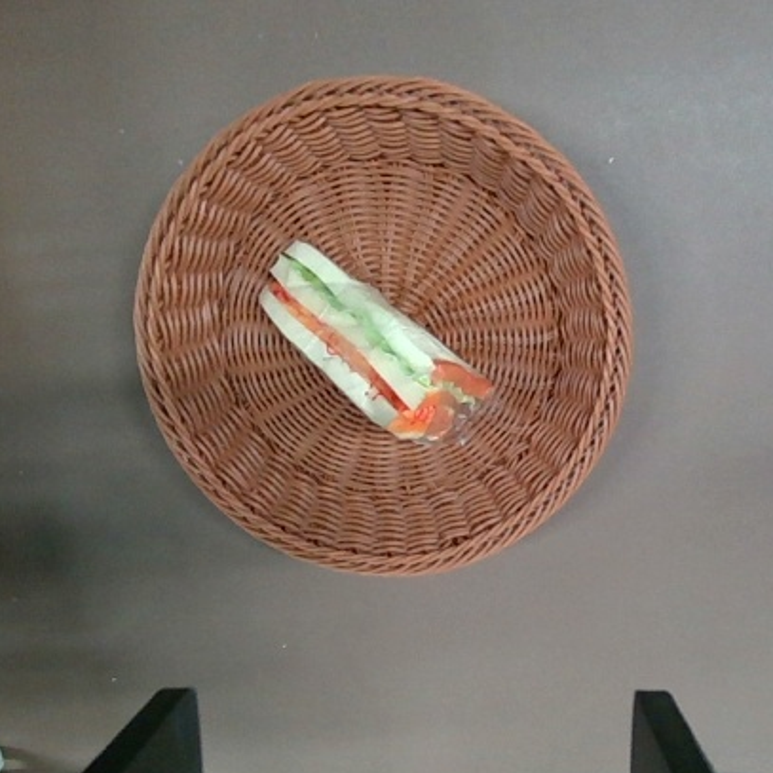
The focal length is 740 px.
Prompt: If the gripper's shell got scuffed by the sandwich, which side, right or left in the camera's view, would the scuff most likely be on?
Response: left

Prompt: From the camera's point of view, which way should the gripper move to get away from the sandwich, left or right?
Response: right

